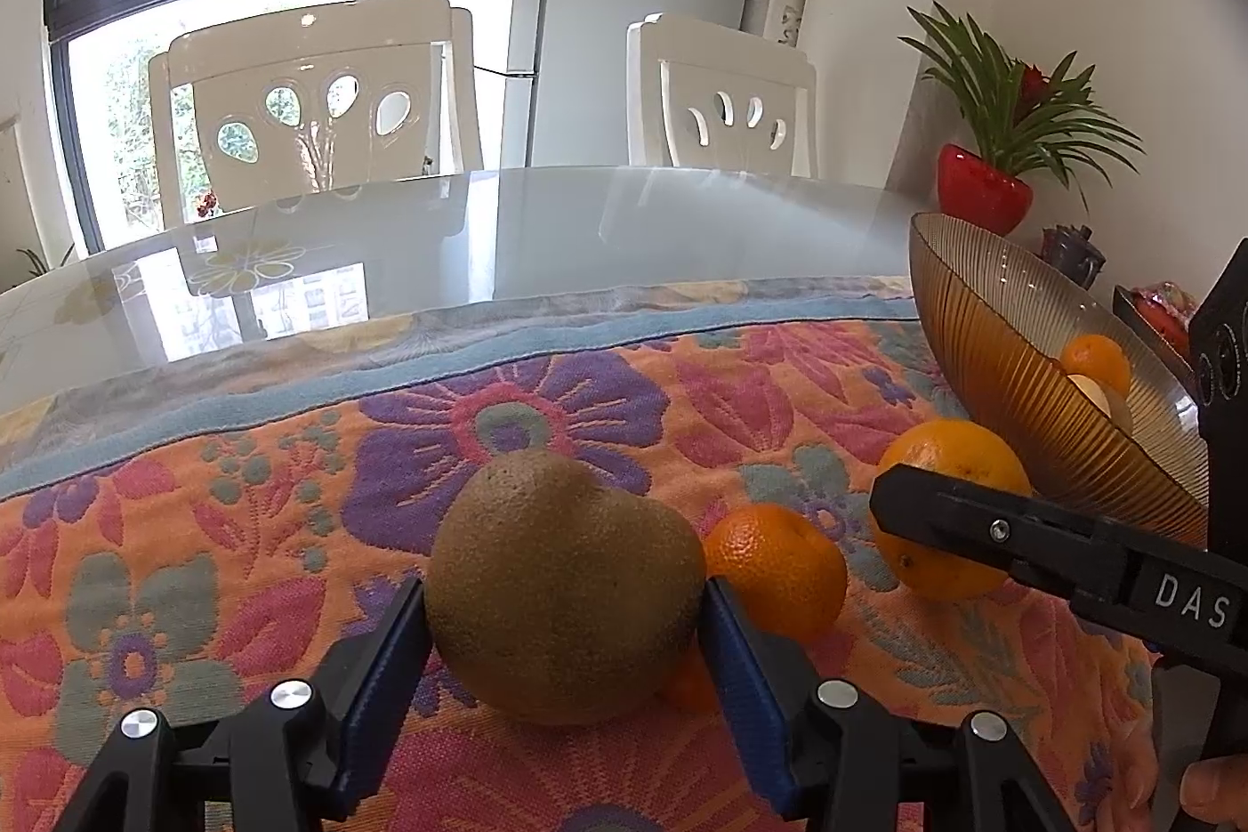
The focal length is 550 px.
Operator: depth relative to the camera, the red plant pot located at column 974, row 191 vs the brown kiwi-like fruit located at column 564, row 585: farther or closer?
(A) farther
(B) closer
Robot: (A)
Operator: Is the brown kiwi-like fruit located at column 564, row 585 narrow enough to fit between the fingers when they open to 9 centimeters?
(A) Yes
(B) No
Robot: (A)
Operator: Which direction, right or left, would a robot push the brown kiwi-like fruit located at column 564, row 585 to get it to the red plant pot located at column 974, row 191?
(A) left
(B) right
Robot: (B)
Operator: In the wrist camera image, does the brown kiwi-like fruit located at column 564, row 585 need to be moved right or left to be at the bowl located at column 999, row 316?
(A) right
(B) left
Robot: (A)
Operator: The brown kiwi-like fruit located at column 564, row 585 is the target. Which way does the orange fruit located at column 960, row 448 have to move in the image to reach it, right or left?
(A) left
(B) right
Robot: (A)
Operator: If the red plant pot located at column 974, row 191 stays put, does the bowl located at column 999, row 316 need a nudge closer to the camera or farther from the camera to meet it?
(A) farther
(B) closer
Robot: (A)
